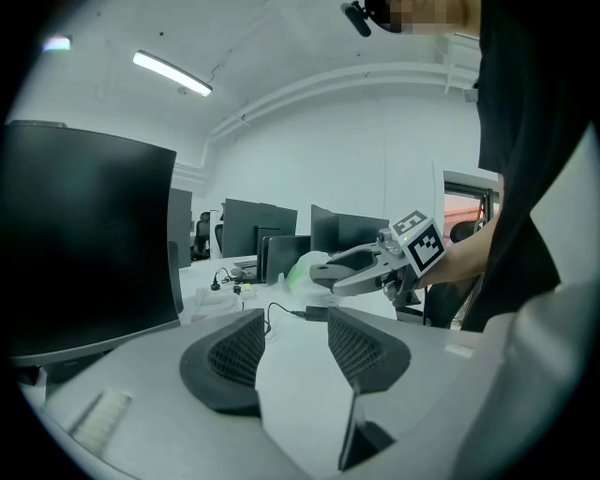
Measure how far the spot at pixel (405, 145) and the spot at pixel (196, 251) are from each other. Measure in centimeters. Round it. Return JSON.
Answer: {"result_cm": 330}
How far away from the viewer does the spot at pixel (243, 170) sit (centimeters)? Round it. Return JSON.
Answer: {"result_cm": 233}
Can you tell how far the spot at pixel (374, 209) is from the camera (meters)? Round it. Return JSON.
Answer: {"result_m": 1.34}
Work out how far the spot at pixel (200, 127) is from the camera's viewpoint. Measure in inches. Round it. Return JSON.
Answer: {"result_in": 82}
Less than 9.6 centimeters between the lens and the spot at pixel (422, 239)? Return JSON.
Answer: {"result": false}
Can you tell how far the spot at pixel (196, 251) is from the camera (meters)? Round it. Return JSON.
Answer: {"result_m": 2.12}
